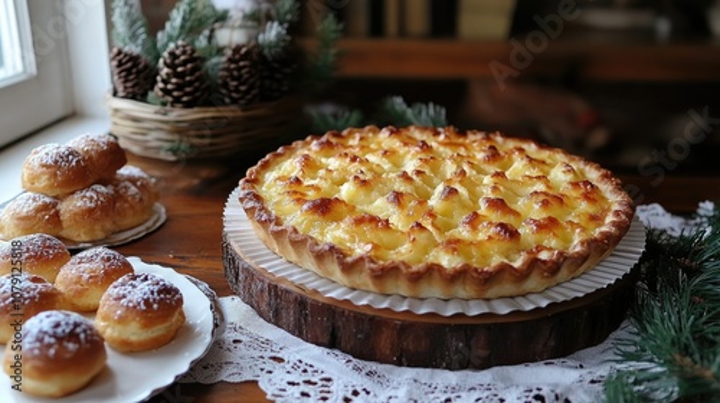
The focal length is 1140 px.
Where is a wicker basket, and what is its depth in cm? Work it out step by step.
Position in the image: (202, 128)
Opposite edges: (111, 130), (300, 123)
Size in pixels = √((300 - 111)² + (130 - 123)²) = 189 px
True size ≈ 18.8 cm
Distance from the camera = focal length × true size / size in pixels = 1140 × 18.8 / 189 = 113.4 cm
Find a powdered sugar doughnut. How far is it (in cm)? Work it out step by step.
Position in the image: (140, 313)
Opposite edges: (97, 327), (182, 298)
Size in pixels = √((182 - 97)² + (327 - 298)²) = 90 px
True size ≈ 6.2 cm
Distance from the camera = focal length × true size / size in pixels = 1140 × 6.2 / 90 = 78.5 cm
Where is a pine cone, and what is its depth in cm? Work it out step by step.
Position in the image: (182, 77)
Opposite edges: (180, 41), (183, 107)
Size in pixels = √((183 - 180)² + (107 - 41)²) = 66 px
True size ≈ 6.4 cm
Distance from the camera = focal length × true size / size in pixels = 1140 × 6.4 / 66 = 110.5 cm
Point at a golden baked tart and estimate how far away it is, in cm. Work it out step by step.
Position in the image: (435, 210)
Opposite edges: (239, 199), (628, 222)
Size in pixels = √((628 - 239)² + (222 - 199)²) = 390 px
True size ≈ 30.7 cm
Distance from the camera = focal length × true size / size in pixels = 1140 × 30.7 / 390 = 89.7 cm
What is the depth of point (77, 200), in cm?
95.5
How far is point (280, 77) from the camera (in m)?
1.162
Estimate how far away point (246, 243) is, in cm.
90.1
